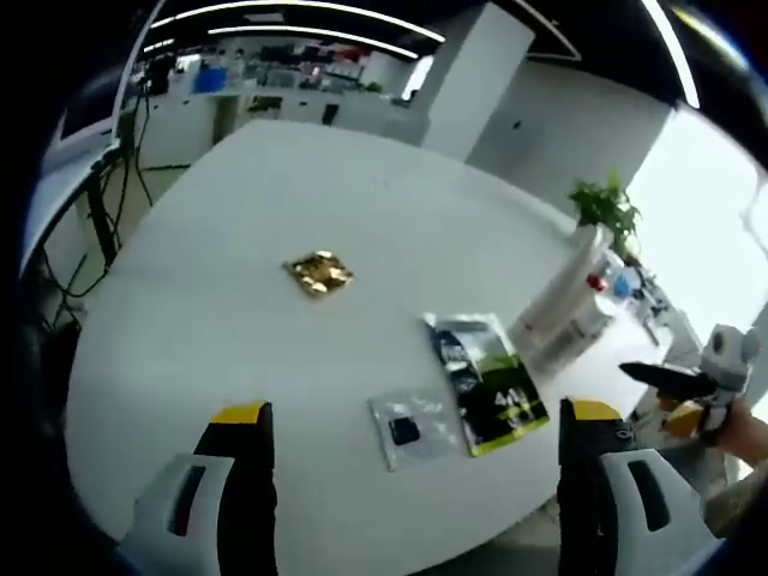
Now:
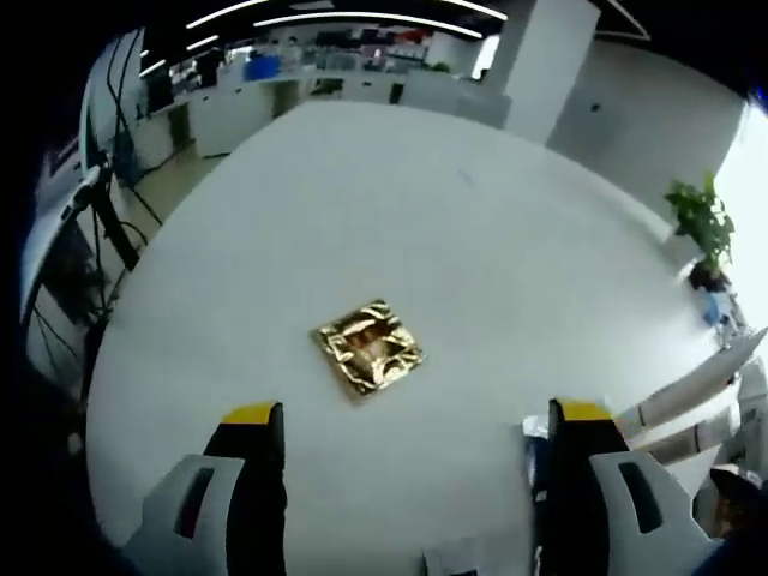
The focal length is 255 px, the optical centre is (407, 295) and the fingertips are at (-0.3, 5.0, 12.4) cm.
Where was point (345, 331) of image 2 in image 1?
[305, 263]
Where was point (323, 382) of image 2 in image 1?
[292, 289]
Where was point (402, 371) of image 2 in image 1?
[343, 283]
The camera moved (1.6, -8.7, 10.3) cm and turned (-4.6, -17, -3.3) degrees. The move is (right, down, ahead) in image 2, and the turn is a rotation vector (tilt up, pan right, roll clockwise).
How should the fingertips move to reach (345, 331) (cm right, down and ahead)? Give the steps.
Match in image 1: (305, 263)
Lens distortion: small
With the camera's turn undone = (305, 263) rotated by (4.6, 17, 3.3) degrees = (387, 241)
Shift in y = 241 - 331 = -90 px
Pixels from centre = 241 - 295 = -54 px
Depth = (focal length * move down - pixels from centre * move ahead) / shift = (255 * (-8.7) - (-54) * 10.3) / (-90) = (-2218.5 - (-556.2)) / (-90) = -1662.3 / (-90) = 18.5 cm
Right of the camera: about -4.6 cm
Down from the camera: about 2.7 cm
From the fingertips = (right, down, depth) - fingertips = (-4.6, 2.7, 18.5) - (-0.3, 5.0, 12.4) = (-4.3, -2.3, 6.1) cm
Between the fingers? no
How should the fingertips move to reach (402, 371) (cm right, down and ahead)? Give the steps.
Match in image 1: (343, 283)
Lens distortion: small
With the camera's turn undone = (343, 283) rotated by (4.6, 17, 3.3) degrees = (421, 261)
Shift in y = 261 - 371 = -110 px
Pixels from centre = 261 - 295 = -34 px
Depth = (focal length * move down - pixels from centre * move ahead) / shift = (255 * (-8.7) - (-34) * 10.3) / (-110) = (-2218.5 - (-350.2)) / (-110) = -1868.3 / (-110) = 17.0 cm
Right of the camera = (x - centre x) * depth / focal length = (402 - 407) * 17.0 / 255 = -0.3 cm
Down from the camera = (y - centre y) * depth / focal length = (371 - 295) * 17.0 / 255 = 5.1 cm
From the fingertips = (right, down, depth) - fingertips = (-0.3, 5.1, 17.0) - (-0.3, 5.0, 12.4) = (0.0, 0.1, 4.6) cm
Between the fingers? no
